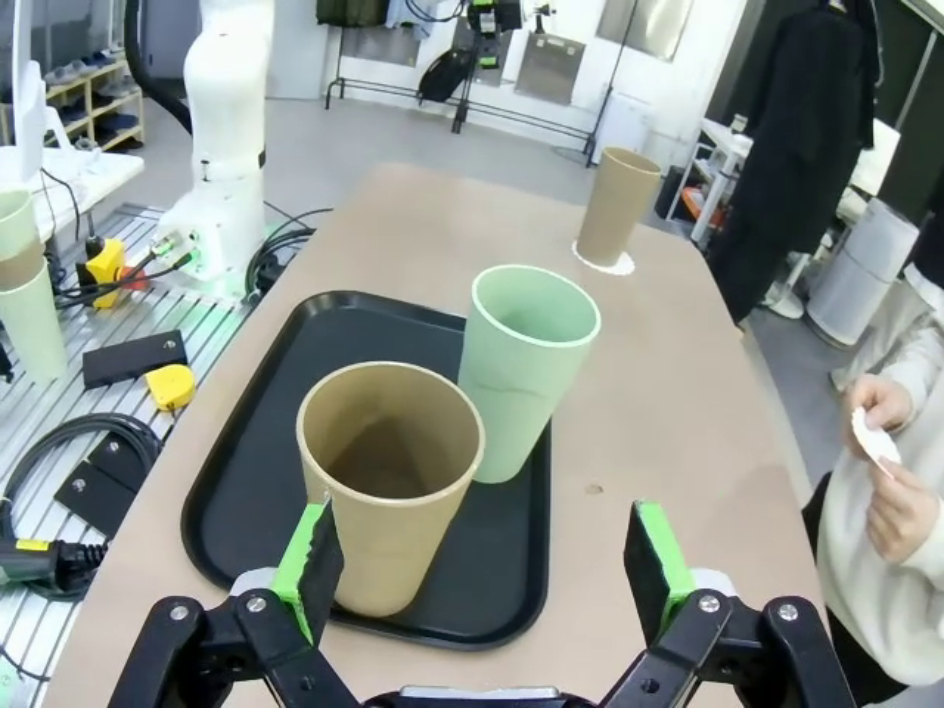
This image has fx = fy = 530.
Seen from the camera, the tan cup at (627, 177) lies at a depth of 641 millimeters.
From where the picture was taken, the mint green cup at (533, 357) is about 316 millimeters away.
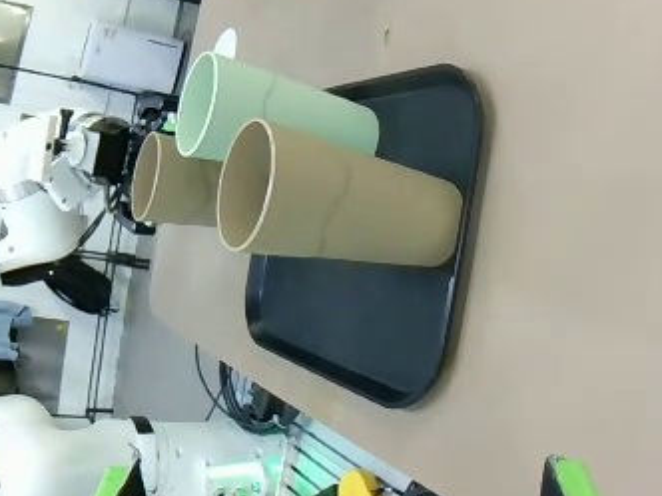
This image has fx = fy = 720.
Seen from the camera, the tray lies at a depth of 606 millimeters.
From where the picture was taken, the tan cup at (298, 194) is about 425 millimeters away.
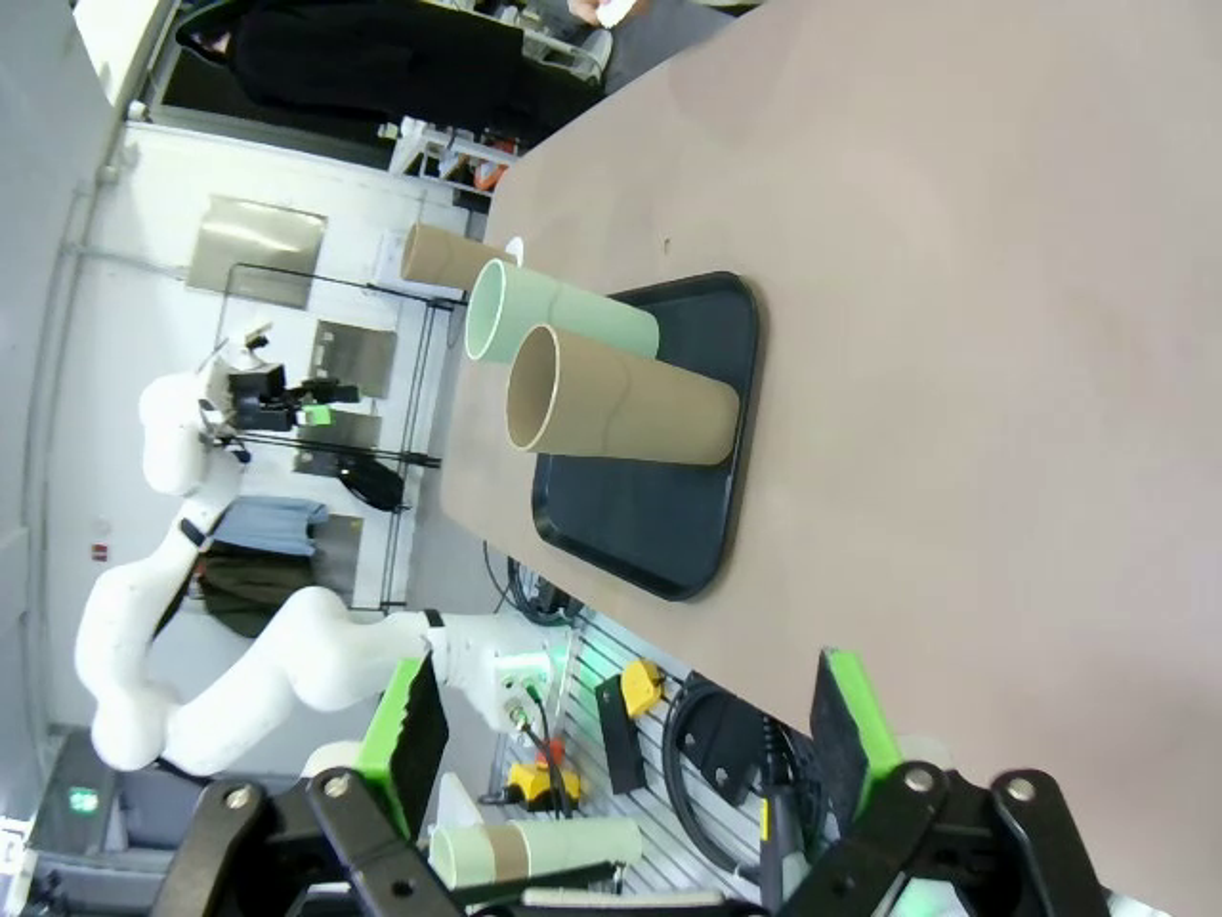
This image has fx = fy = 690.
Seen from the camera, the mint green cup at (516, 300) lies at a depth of 528 millimeters.
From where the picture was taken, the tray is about 606 millimeters away.
